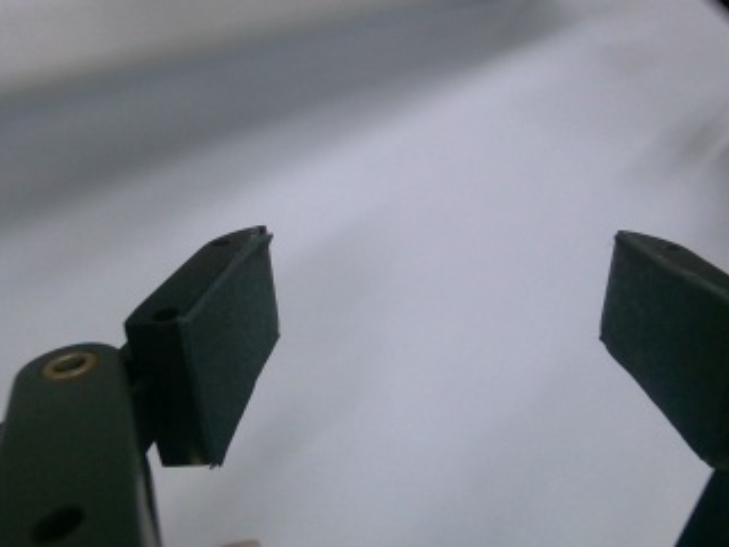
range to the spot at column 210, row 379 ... 8.1 cm
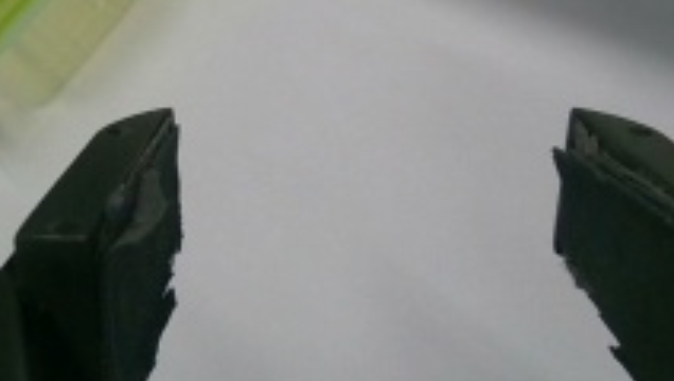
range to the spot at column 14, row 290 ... 6.9 cm
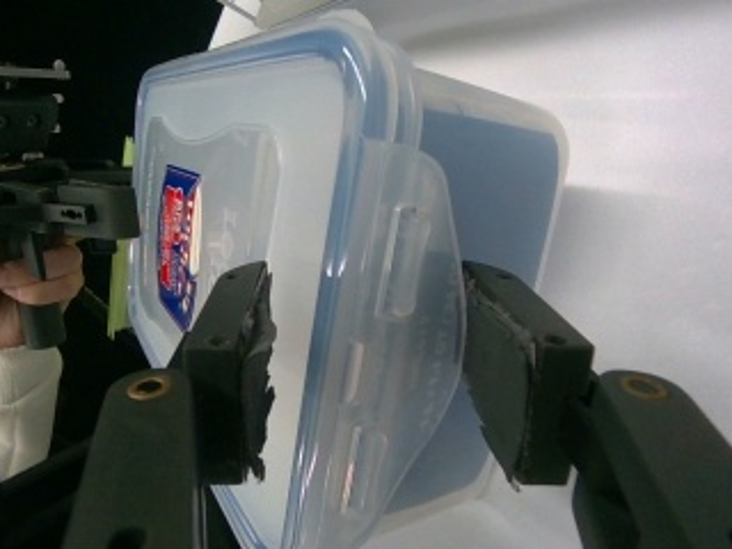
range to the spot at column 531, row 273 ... 13.5 cm
